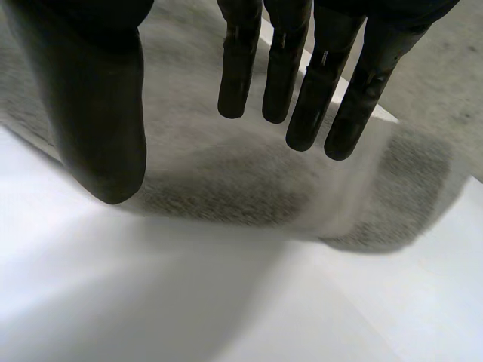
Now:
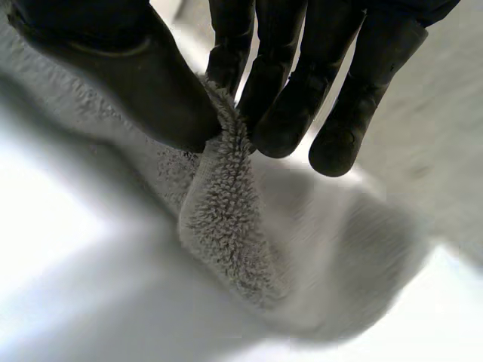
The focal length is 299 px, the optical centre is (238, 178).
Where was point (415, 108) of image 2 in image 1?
[465, 49]
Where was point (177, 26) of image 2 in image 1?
out of view
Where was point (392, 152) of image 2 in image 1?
[436, 99]
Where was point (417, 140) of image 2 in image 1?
[466, 84]
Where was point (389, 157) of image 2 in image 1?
[434, 105]
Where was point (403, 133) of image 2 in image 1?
[450, 78]
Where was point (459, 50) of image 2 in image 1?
out of view
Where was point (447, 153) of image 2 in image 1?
out of view
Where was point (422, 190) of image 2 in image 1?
[468, 136]
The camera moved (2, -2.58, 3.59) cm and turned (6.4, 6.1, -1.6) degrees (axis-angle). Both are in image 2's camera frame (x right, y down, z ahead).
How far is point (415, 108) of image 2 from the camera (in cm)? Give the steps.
In image 1: (465, 49)
Lens distortion: small
Without the rotation = (465, 49) rotated by (-6.4, -6.1, 1.6) degrees = (414, 99)
Parallax in y = 99 - 108 = -9 px, too small to triangulate
Depth ≈ 56.5 cm
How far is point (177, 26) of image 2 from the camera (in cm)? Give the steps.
In image 1: out of view, so can't triangulate
Depth ≈ 87.0 cm
